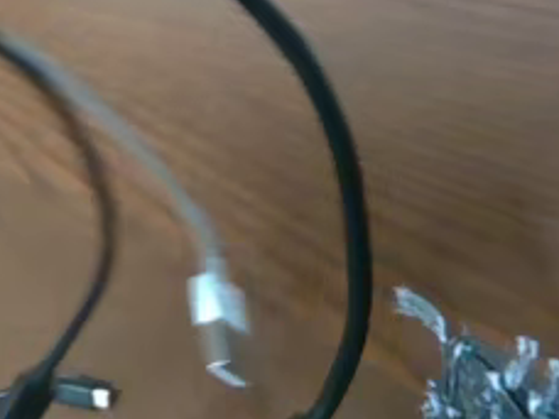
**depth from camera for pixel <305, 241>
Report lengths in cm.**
Looking through the camera, pixel <305, 241> is about 38.7 centimetres away.

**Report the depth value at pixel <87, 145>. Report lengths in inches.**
The z-distance from the camera to pixel <87, 145> is 18.9 inches.

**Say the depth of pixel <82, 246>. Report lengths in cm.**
Along the camera's viewing axis, pixel <82, 246> is 43.2 centimetres out.

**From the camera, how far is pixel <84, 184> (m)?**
In this image, the depth of pixel <84, 184> is roughly 0.460 metres.

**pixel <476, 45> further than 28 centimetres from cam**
yes

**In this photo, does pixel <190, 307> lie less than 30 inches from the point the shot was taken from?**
yes

